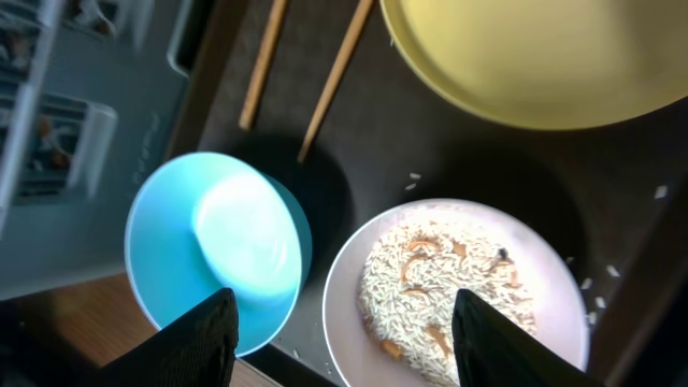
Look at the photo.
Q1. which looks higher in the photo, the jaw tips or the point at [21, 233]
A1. In the photo, the point at [21, 233] appears higher than the jaw tips.

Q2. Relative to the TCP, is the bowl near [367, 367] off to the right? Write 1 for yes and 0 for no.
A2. 1

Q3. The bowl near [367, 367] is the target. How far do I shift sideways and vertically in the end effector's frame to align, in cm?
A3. The gripper should go 1.5cm right and 10.2cm down.

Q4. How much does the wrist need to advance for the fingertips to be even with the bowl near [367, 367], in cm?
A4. Still 6.7cm.

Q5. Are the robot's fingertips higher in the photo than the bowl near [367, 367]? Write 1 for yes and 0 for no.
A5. 1.

